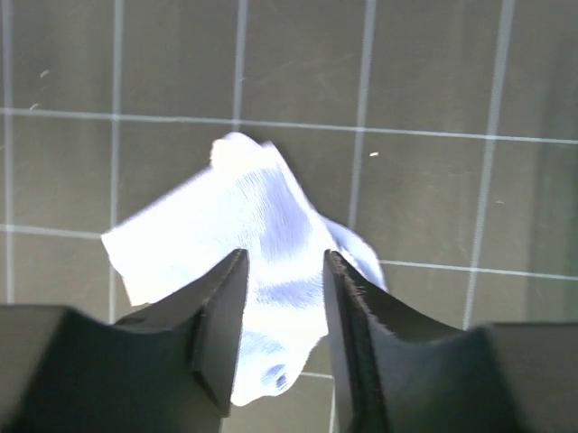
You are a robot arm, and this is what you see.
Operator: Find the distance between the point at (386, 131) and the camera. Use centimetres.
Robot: approximately 28.8 centimetres
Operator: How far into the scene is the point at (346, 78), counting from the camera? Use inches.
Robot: approximately 11.3 inches
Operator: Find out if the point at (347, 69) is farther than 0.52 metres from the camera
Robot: no
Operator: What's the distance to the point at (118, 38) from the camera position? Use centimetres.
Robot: approximately 30.2 centimetres
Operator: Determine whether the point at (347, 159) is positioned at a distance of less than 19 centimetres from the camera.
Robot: no
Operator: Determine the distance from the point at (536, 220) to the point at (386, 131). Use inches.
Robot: approximately 5.6 inches
